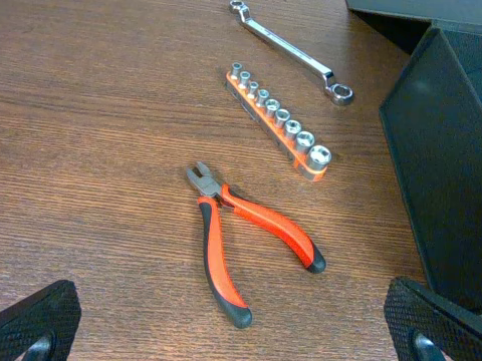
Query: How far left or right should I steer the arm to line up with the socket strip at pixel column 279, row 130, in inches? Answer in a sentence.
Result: In the left-right direction, the socket strip at pixel column 279, row 130 is displaced from the claw by 1.4 in right.
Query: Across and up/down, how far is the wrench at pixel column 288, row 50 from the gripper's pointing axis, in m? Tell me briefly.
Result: The gripper should go 0.051 m right and 0.048 m up.
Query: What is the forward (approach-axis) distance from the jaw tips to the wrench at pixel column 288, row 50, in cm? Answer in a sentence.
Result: The forward offset of the wrench at pixel column 288, row 50 from the gripper's fingertips along the tool axis is 26.2 cm.
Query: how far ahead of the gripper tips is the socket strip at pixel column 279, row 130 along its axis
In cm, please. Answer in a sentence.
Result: The remaining forward travel before the fingers are even with the socket strip at pixel column 279, row 130 is 16.9 cm.
